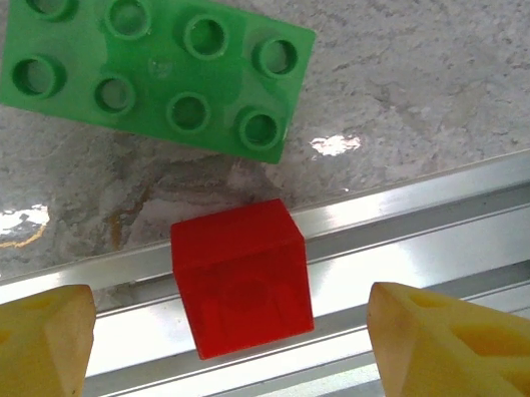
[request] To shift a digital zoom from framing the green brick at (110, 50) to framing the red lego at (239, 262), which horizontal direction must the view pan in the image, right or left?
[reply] right
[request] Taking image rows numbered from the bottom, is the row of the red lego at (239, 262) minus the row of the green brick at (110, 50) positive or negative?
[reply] negative
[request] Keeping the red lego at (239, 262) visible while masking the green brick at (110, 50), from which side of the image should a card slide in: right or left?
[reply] left
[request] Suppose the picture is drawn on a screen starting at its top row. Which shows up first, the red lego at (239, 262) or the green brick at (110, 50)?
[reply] the green brick
